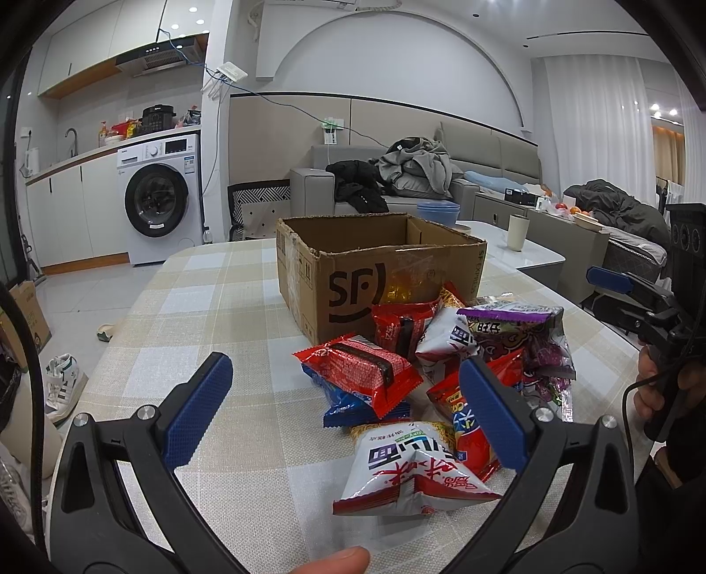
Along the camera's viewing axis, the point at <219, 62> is 1.58 m out.
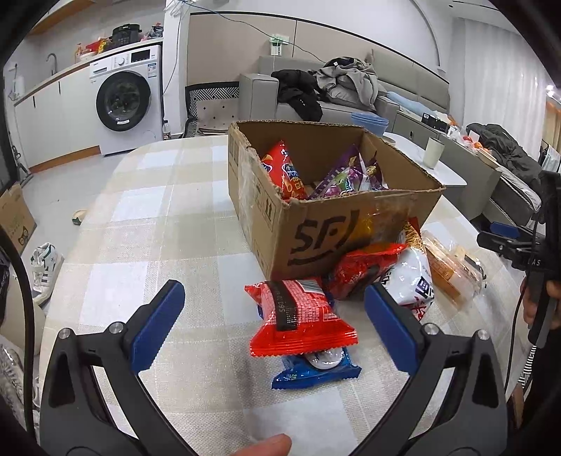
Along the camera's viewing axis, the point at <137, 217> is 0.32 m out.
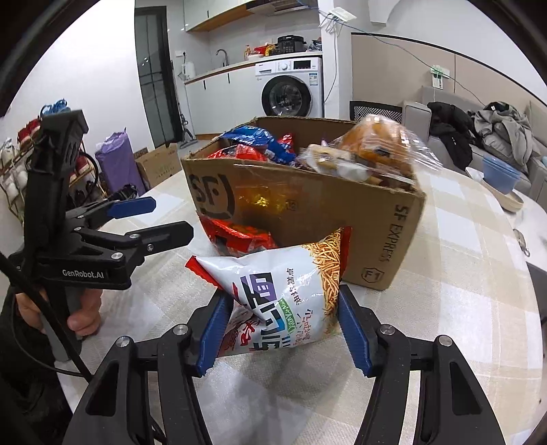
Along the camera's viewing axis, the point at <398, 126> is 0.12 m out.
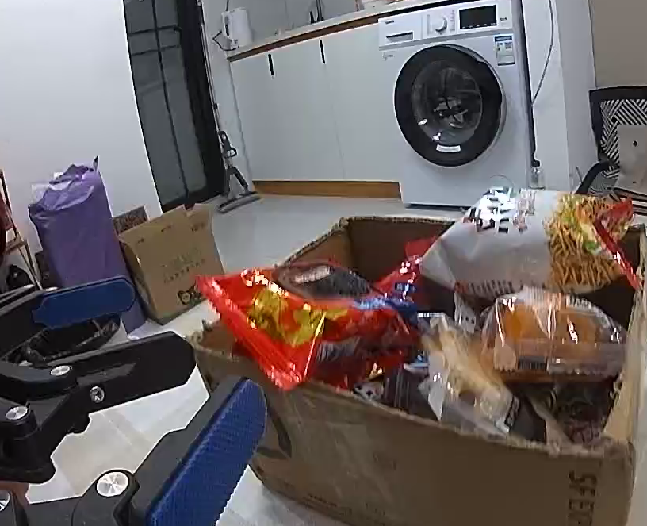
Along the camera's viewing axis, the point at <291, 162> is 3.57 m out.
